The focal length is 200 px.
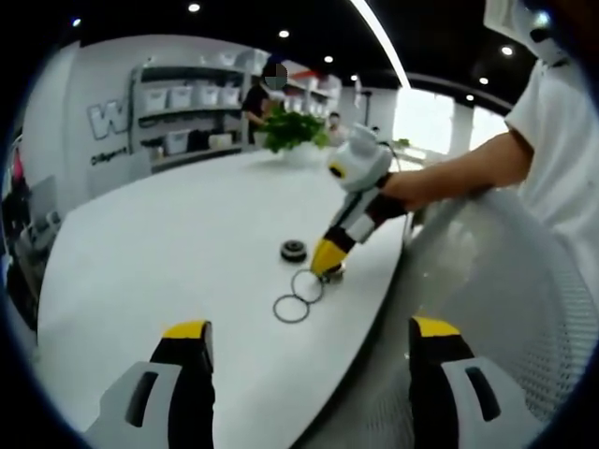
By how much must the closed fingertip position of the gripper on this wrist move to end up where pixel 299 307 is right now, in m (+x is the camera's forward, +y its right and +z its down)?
(0.121, -0.011, 0.039)

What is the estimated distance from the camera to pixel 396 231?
0.42m

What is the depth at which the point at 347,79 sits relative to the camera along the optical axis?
4.16 meters

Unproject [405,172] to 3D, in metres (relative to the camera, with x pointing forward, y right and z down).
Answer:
(0.252, 0.143, -0.082)

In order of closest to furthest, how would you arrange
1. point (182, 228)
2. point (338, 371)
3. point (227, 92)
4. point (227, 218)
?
point (338, 371) < point (182, 228) < point (227, 218) < point (227, 92)

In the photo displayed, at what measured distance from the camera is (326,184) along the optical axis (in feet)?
2.31

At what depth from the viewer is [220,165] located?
3.155 ft

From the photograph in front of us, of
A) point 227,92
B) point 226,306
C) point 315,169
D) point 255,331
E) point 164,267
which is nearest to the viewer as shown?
point 255,331

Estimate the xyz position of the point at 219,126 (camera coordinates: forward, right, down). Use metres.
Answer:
(2.481, -1.288, -1.535)

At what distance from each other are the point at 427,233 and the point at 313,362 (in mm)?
311

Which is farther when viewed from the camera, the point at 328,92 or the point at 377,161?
the point at 328,92

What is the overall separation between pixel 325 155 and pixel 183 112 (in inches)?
72.13

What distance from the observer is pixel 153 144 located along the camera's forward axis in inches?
70.94

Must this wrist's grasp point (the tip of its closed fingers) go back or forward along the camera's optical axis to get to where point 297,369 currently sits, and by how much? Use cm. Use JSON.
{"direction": "forward", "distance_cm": 4.8}

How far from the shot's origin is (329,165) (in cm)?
25.4

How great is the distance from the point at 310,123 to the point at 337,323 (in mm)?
866

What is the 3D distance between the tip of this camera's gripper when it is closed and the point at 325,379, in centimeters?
9.8

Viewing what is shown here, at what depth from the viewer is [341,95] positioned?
4470 mm

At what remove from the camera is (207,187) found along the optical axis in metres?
0.63

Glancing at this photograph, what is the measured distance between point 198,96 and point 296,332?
2447 millimetres

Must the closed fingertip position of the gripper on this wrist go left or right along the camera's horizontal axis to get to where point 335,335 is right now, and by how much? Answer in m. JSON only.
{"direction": "right", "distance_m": 0.030}

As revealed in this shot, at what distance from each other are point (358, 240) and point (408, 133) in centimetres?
530.0

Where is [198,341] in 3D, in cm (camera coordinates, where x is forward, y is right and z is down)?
(7.5, -5.2, 5.4)

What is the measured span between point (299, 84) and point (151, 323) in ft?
12.13

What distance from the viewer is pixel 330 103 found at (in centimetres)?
399.2

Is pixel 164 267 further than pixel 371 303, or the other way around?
pixel 164 267
